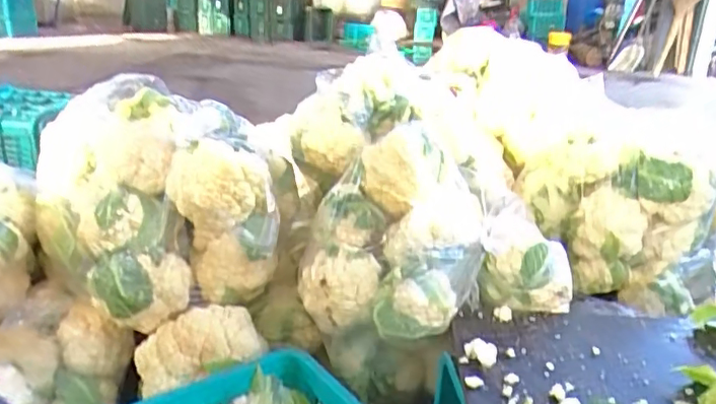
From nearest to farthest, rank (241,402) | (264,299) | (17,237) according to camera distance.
1. (241,402)
2. (17,237)
3. (264,299)

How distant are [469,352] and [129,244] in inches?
22.12

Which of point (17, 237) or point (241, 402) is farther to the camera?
point (17, 237)

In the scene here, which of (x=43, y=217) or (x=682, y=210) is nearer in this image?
(x=43, y=217)

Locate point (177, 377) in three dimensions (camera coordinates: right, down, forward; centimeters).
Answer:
(-28.5, 27.7, 92.3)

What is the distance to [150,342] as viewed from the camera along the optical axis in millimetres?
961

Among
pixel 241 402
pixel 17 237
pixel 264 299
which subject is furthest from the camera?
pixel 264 299

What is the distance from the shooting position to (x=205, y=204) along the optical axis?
96.5cm

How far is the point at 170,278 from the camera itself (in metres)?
0.963

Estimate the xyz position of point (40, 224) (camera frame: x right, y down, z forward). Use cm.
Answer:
(-56.8, 4.1, 104.0)

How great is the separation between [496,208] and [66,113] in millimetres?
808

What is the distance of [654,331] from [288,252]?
2.347ft

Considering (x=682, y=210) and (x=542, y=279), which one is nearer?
(x=542, y=279)

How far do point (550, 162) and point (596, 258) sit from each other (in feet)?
0.764

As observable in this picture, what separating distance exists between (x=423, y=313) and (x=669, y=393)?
1.113ft

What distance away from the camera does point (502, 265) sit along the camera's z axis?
3.098 feet

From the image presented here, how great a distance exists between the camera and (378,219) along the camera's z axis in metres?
0.982

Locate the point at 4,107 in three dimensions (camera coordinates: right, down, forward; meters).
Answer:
(-0.829, -0.222, 1.365)

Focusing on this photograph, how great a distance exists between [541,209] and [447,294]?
0.509 metres

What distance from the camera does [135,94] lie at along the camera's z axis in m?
1.063

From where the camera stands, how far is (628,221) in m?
1.210

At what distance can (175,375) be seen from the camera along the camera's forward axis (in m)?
0.925

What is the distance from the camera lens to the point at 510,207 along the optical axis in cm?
108.8
